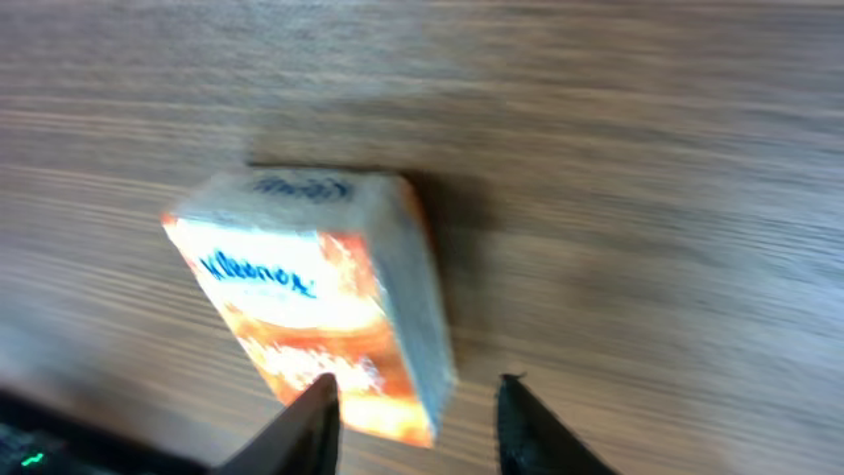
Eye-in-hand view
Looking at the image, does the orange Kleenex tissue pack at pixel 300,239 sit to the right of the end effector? No.
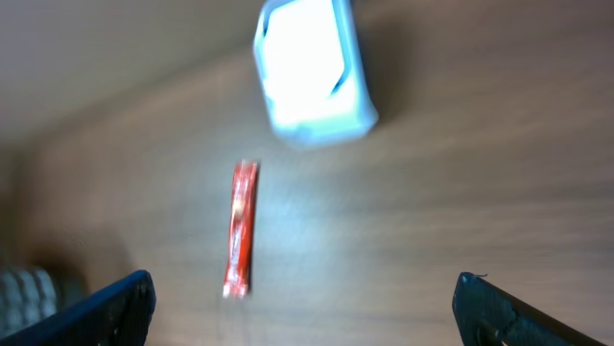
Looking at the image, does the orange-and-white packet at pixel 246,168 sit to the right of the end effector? No.
